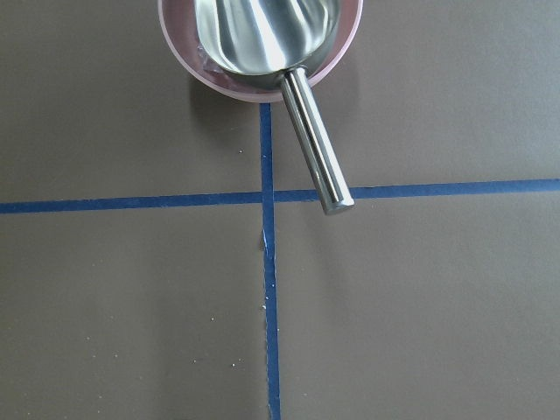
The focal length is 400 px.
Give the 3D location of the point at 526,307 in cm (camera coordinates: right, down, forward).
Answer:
(20.5, 8.3, 33.7)

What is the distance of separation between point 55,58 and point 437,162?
1.185 ft

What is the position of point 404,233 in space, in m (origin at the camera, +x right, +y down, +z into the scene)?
(0.106, 0.021, 0.347)

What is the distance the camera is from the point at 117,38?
37.4cm

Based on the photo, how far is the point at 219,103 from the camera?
1.197 ft

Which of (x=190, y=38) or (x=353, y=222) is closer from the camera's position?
(x=190, y=38)

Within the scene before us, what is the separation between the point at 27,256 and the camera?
366 mm

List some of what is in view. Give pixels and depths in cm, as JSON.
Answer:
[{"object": "metal scoop", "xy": [262, 35], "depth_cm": 27.8}]

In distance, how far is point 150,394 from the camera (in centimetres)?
35.2

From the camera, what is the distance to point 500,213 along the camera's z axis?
343 millimetres

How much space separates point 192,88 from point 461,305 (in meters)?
0.302

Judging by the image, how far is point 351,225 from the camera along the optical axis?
350mm

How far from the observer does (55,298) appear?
36.2 centimetres

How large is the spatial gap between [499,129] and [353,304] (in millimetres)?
197

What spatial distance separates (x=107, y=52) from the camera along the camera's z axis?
37.4 centimetres

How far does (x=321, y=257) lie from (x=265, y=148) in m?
0.108

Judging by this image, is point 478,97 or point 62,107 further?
point 62,107

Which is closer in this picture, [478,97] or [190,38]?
[190,38]
